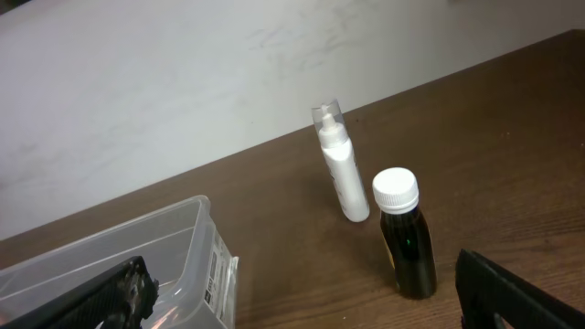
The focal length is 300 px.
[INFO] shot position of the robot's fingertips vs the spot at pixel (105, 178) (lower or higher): lower
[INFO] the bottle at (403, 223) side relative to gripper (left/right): right
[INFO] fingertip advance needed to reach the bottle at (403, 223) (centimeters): 9.7
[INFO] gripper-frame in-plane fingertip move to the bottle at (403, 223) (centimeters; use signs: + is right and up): 7.8, -5.1
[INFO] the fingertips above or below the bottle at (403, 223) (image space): below
